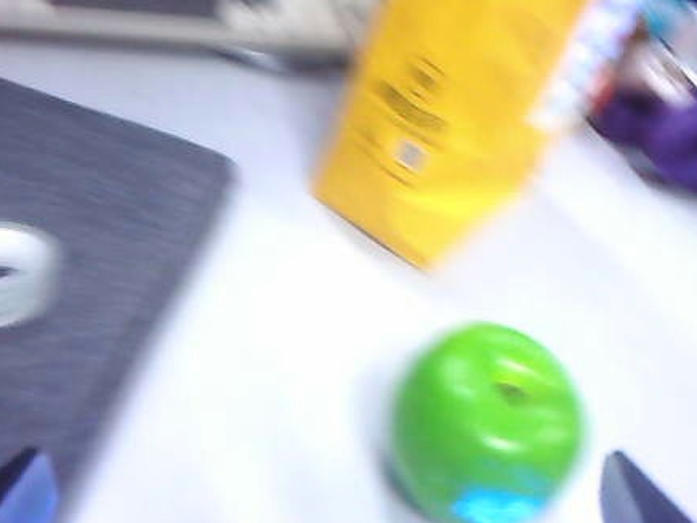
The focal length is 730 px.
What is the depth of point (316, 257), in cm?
41.2
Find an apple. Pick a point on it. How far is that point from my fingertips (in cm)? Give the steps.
Where the fingertips would meet: pixel (322, 460), depth ≈ 9.5 cm
Apple: pixel (487, 411), depth ≈ 27.2 cm
Ahead = object depth - fingertip depth = 27.2 - 9.5 = 17.7 cm
Right of the fingertips ≈ 4.4 cm
Down from the fingertips ≈ 5.2 cm
Distance = √(ahead² + right² + down²) = √(17.7² + 4.4² + 5.2²) = 19.0 cm
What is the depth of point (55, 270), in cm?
32.0
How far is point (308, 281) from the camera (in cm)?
39.5
